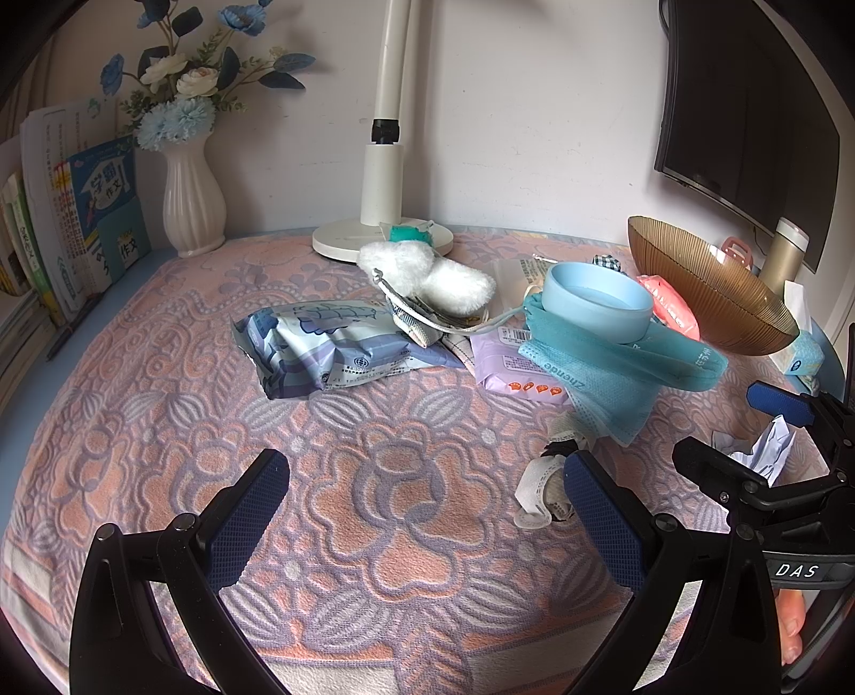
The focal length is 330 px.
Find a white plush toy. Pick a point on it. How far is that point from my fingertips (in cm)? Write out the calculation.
Where the fingertips would meet: pixel (423, 442), depth ≈ 13.1 cm
White plush toy: pixel (452, 288), depth ≈ 20.0 cm
Forward = object depth - fingertip depth = 20.0 - 13.1 = 6.9 cm
Right of the fingertips ≈ 1.8 cm
Down from the fingertips ≈ -7.7 cm
Total distance = √(forward² + right² + down²) = √(6.9² + 1.8² + (-7.7)²) = 10.5 cm
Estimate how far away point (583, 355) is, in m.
0.150
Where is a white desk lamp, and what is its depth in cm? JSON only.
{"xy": [340, 240], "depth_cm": 31.6}
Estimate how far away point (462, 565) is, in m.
0.118
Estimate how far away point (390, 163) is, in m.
0.325
